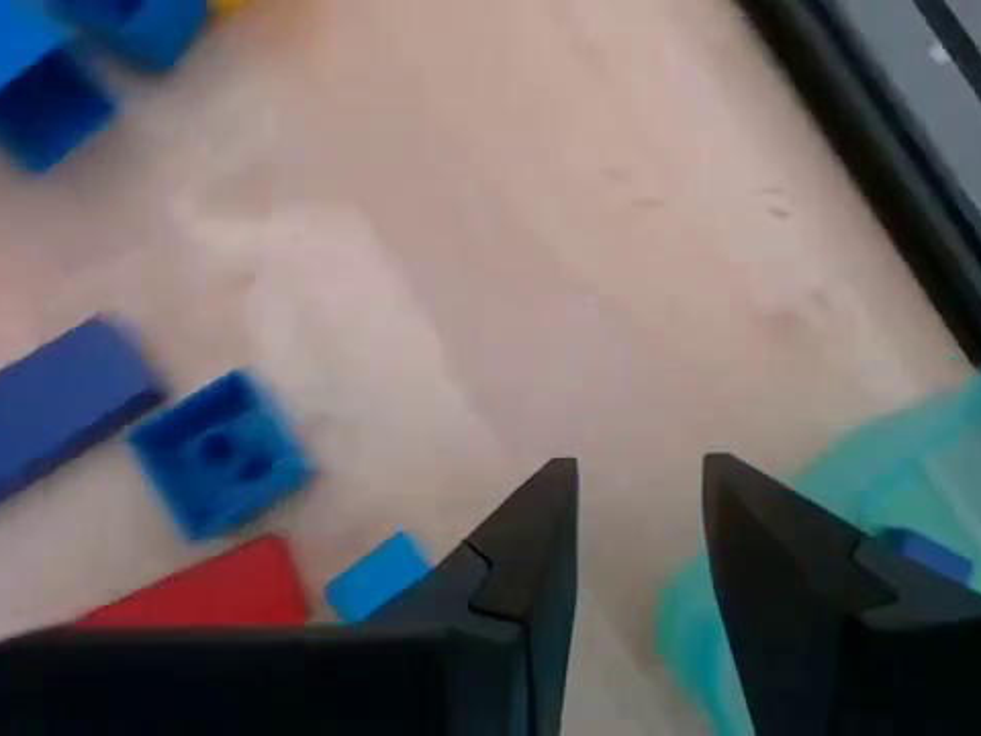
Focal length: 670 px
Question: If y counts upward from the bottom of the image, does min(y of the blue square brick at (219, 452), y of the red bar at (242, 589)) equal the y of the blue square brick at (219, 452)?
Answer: no

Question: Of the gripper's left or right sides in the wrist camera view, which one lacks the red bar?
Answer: right

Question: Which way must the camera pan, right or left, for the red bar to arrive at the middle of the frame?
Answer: left

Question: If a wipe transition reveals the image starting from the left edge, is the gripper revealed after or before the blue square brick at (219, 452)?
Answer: after

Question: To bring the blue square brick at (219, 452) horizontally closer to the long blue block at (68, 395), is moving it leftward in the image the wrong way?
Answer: no

